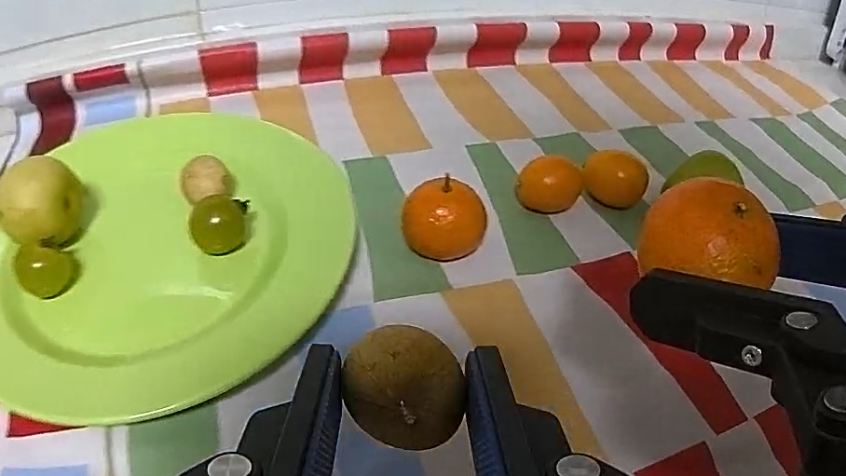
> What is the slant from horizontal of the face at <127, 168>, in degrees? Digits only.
18
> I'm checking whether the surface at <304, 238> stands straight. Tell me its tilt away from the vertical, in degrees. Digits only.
72
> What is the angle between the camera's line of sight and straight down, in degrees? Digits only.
49
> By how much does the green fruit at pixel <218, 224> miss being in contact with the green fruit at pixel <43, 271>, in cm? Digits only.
6.1
